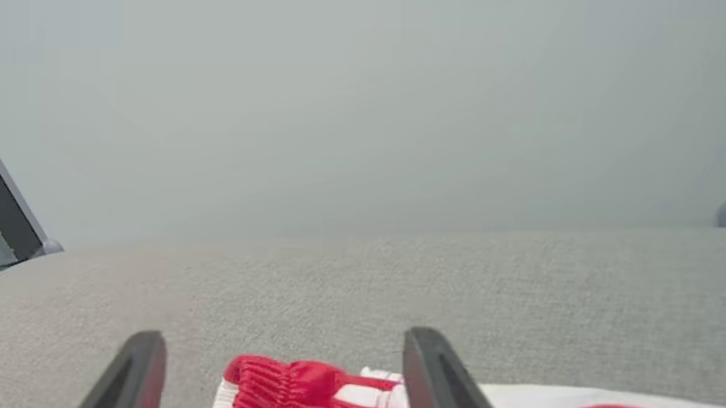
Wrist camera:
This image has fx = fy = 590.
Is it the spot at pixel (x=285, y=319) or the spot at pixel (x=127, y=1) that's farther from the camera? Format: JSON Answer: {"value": "spot at pixel (x=127, y=1)"}
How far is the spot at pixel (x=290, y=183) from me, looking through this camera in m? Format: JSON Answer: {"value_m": 0.721}
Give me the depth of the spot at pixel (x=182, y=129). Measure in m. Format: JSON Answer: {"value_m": 0.744}
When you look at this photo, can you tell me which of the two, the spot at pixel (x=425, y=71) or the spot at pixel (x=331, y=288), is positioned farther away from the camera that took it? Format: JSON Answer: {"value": "spot at pixel (x=425, y=71)"}
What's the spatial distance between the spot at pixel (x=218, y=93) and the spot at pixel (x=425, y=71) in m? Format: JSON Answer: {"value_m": 0.244}
